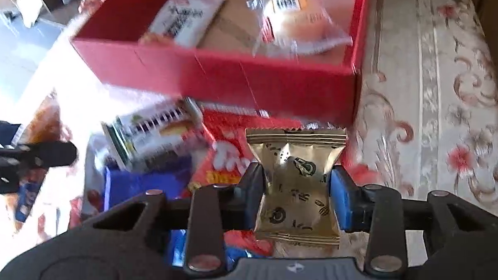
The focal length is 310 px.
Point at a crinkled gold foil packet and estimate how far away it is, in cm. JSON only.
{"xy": [297, 187], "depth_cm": 13.9}
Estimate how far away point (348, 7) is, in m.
0.323
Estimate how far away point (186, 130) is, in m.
0.238
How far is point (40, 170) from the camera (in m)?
0.138
